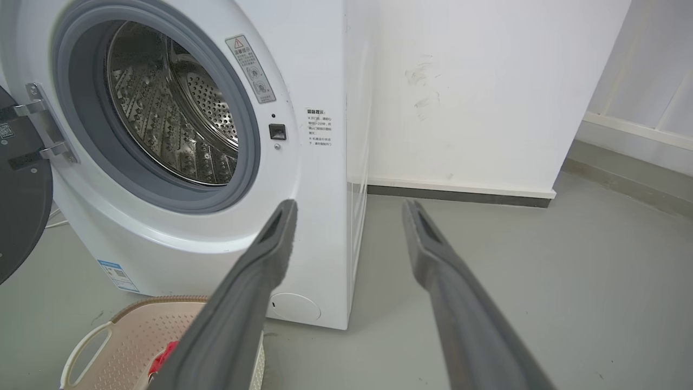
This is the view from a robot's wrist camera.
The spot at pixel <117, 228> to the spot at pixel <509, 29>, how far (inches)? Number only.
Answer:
42.9
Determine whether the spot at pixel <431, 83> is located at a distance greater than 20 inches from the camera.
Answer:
yep
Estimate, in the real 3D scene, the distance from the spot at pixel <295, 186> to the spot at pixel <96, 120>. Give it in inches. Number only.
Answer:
15.4
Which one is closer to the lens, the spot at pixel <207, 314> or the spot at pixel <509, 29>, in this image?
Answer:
spot at pixel <207, 314>
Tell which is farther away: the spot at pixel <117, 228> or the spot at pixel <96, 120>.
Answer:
spot at pixel <117, 228>
